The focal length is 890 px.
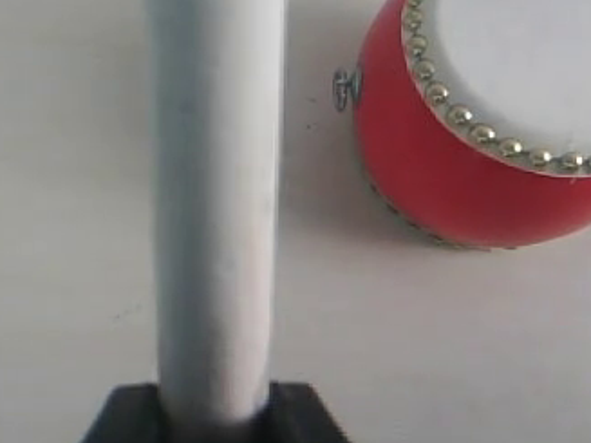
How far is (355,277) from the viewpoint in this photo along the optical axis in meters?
0.437

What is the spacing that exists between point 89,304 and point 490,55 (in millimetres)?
208

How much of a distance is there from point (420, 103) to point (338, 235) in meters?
0.095

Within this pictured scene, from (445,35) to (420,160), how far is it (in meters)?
0.053

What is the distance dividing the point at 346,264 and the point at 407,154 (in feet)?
0.235

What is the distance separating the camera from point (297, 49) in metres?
0.484

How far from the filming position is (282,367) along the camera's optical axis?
1.358 ft

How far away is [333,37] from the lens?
1.608 ft

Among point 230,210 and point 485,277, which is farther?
point 485,277

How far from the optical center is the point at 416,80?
0.371 metres

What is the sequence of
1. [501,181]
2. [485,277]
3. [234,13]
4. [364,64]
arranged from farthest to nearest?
1. [485,277]
2. [364,64]
3. [501,181]
4. [234,13]

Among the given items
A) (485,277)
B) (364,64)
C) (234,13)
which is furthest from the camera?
(485,277)

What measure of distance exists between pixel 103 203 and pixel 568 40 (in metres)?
0.220

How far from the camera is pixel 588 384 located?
0.436 metres

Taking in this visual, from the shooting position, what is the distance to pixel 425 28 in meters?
0.372

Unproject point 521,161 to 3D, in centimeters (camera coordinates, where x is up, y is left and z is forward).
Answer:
(2.3, -8.8, 36.2)

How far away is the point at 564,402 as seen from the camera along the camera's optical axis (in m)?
0.431

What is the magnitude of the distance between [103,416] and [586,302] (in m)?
0.385

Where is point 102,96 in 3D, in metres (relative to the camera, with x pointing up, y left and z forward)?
(0.065, 0.100, 0.453)

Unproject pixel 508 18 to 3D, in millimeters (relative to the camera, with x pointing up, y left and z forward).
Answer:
(83, -86, 377)

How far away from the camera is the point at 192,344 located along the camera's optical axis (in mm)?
100

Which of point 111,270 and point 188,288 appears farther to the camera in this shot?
point 111,270
